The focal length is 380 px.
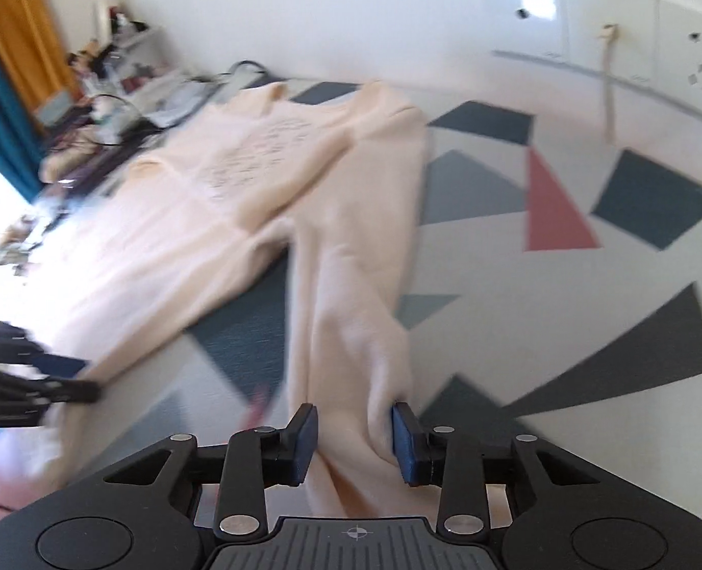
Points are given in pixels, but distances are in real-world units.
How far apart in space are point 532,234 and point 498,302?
0.206 feet

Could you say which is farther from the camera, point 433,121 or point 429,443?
point 433,121

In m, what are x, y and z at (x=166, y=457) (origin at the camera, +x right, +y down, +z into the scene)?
(-0.043, 0.039, 0.075)

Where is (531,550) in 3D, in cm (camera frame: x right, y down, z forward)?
(2.8, 4.0, 4.3)

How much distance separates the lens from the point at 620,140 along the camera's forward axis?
0.275 metres

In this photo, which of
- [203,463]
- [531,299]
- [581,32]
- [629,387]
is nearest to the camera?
[203,463]

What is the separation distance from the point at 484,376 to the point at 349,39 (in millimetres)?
462

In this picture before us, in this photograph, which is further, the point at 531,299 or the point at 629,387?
the point at 531,299

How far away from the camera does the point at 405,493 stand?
0.405 ft

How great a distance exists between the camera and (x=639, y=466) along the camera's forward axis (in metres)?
0.126

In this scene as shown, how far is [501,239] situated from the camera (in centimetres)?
23.7

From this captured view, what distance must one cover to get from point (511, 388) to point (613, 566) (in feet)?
0.474

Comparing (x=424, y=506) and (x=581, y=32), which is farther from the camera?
(x=581, y=32)

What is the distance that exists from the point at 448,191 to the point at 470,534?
0.263 m

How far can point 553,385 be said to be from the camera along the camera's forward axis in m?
0.167

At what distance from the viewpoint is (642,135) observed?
10.03 inches

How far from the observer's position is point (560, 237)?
22.5 cm

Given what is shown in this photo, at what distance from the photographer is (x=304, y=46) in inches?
19.65

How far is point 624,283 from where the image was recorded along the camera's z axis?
19.0 cm

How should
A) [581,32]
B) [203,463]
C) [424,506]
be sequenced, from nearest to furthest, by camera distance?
[203,463]
[424,506]
[581,32]

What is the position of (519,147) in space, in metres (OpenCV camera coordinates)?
(0.147, -0.124, 0.300)

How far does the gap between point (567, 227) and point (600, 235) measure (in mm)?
25
